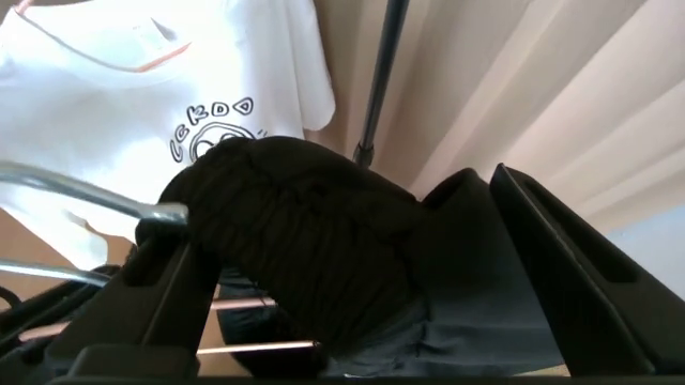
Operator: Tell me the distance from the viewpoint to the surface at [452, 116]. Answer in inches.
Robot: 29.7 inches
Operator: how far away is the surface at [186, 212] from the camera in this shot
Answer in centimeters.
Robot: 11.0 centimeters
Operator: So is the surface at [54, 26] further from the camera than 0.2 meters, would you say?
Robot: yes
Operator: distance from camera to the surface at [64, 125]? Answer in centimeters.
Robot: 38.9 centimeters
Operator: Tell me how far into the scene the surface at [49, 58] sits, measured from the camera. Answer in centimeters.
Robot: 33.7 centimeters
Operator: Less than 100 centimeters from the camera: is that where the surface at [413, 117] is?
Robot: yes
